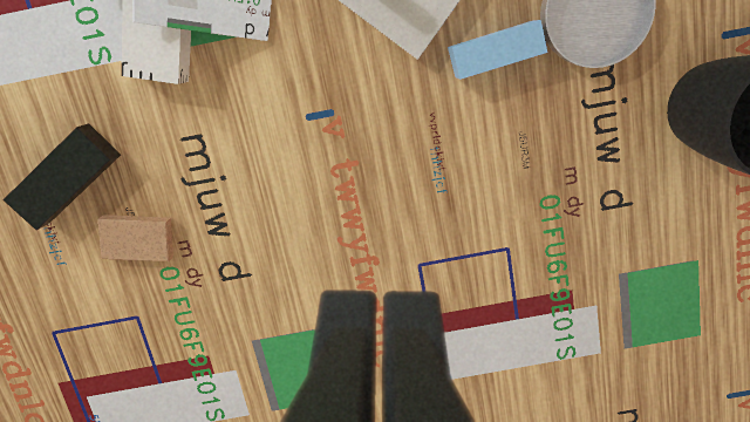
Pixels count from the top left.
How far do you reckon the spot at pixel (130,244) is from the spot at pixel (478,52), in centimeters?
30.6
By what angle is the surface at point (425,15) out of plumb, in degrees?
90
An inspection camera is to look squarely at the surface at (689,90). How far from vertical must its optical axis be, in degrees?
84
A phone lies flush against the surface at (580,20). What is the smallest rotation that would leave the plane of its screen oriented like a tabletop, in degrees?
0
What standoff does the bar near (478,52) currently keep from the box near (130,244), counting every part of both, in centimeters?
25.1
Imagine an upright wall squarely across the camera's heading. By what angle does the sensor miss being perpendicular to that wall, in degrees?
17
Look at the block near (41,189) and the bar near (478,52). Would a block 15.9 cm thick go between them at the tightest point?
yes
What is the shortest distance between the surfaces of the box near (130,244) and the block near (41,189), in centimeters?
2.4
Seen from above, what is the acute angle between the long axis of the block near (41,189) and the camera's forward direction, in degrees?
52
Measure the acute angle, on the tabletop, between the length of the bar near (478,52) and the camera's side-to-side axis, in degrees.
17
